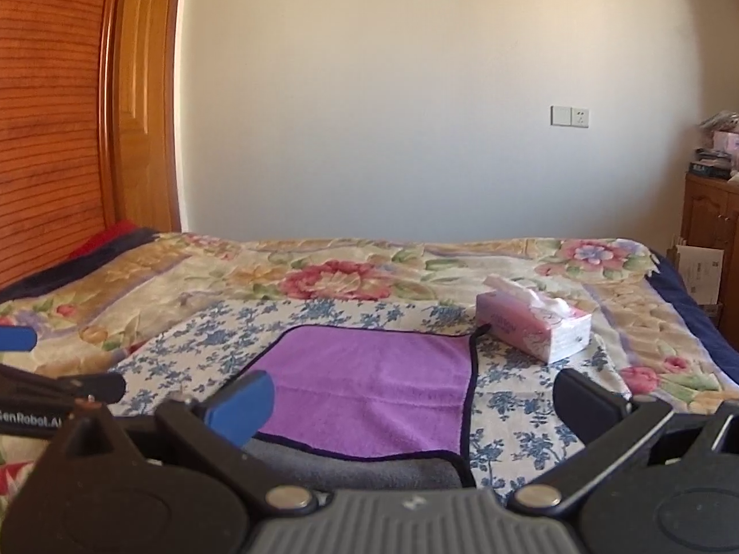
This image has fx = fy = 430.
What distance is the pink tissue pack at pixel (542, 325) from the camera at in inches?
21.0
Does the pink tissue pack at pixel (542, 325) fit in 6 inches of space side to side? Answer yes or no.
yes
Distance, the pink tissue pack at pixel (542, 325) to the flowered bedspread at pixel (99, 317) in inches?
31.3
Guess how far the flowered bedspread at pixel (99, 317) is from the lens. Report lengths in inches.
26.0
